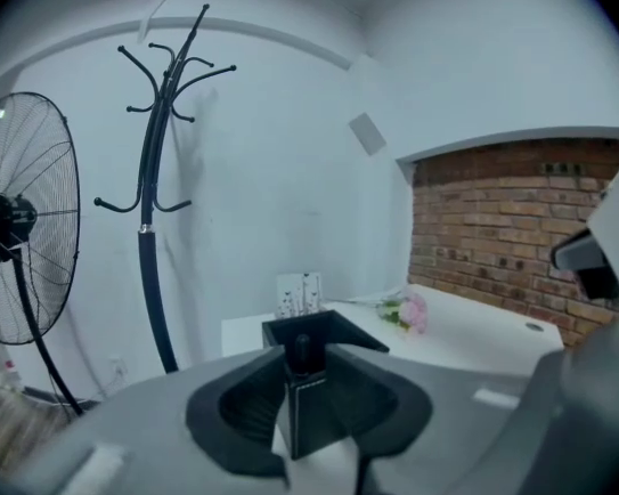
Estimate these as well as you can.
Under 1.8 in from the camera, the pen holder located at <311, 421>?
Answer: No
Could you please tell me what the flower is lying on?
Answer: The flower is lying on a white table.
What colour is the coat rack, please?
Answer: The coat rack is black.
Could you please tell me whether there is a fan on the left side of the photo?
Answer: Yes, there is.
